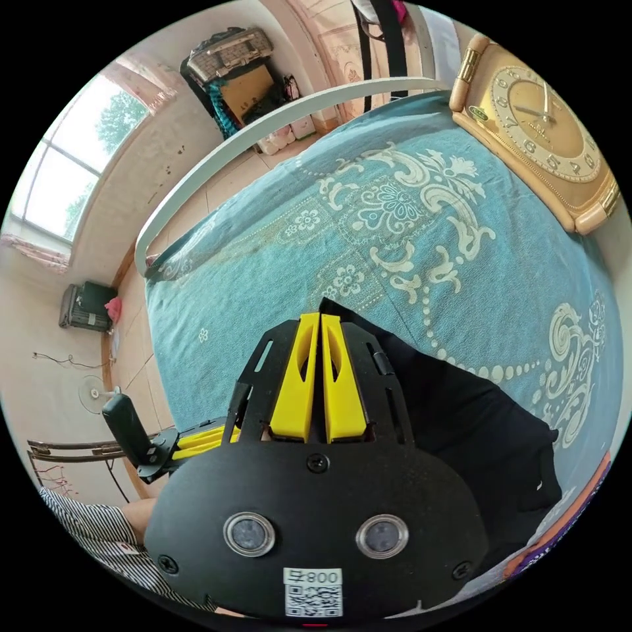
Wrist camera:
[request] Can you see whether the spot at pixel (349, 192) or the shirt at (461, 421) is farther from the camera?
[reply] The spot at pixel (349, 192)
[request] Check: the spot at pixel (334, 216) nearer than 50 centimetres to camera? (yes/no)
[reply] Yes
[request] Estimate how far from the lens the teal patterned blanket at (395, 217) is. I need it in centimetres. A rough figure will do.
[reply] 23 centimetres
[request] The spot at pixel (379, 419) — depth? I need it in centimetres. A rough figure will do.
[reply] 6 centimetres
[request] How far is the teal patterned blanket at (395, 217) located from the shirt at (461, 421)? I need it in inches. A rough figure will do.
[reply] 11 inches
